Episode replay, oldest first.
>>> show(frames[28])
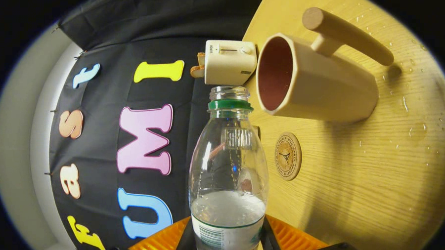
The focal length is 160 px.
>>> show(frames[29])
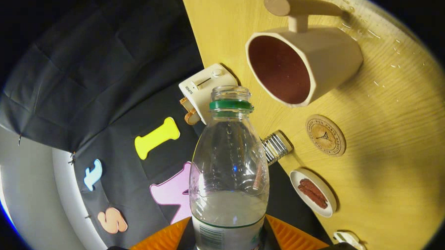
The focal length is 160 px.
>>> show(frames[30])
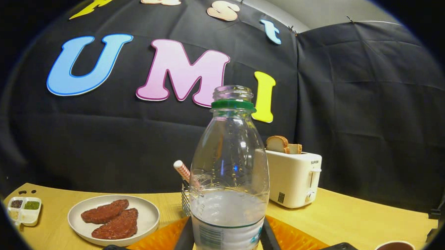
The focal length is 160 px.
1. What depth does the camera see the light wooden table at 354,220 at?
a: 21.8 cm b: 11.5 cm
a: 21.8 cm
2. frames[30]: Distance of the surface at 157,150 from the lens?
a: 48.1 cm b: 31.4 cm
a: 48.1 cm
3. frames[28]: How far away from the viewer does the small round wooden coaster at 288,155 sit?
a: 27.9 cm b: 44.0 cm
a: 27.9 cm
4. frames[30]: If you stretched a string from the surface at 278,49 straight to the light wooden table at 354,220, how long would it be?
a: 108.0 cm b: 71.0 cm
a: 108.0 cm
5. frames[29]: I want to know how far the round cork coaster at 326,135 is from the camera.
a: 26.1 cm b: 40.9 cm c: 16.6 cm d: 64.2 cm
a: 26.1 cm
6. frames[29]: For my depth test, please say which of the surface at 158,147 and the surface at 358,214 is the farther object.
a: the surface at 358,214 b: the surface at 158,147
b: the surface at 158,147
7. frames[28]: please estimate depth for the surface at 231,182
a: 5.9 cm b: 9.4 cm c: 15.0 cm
b: 9.4 cm
